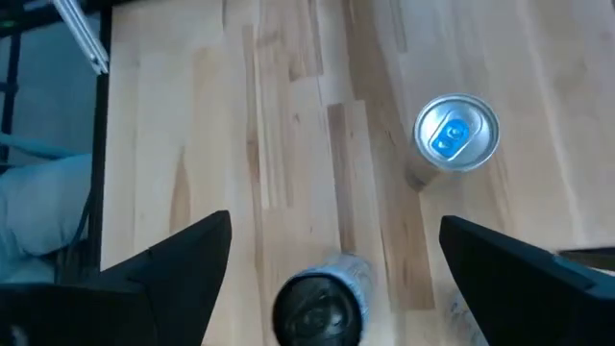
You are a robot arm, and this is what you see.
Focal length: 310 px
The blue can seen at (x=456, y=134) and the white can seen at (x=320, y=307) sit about 136 mm from each other.
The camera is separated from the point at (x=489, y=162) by 316 mm.
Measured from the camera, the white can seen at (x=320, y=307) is 179 mm away.
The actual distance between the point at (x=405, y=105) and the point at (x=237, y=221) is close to 234 mm.
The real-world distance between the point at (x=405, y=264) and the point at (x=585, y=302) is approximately 269 mm.
